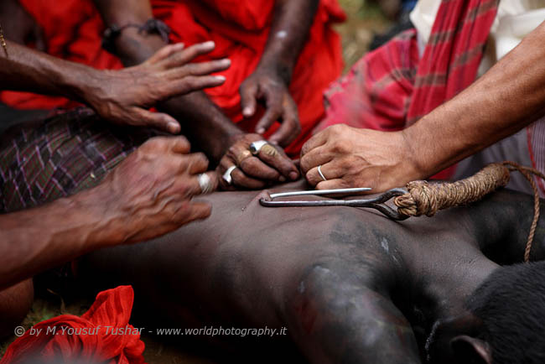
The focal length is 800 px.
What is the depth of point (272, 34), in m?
1.069
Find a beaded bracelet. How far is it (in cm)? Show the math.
Pixel: (142, 28)
Edges: (102, 39), (168, 26)
Span in pixels = √((168 - 102)² + (39 - 26)²) = 67 px
Physical span ≈ 8.5 cm
Depth = focal length · physical span / span in pixels = 800 · 8.5 / 67 = 101.5 cm
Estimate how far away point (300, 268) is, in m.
0.609
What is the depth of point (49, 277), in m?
0.849
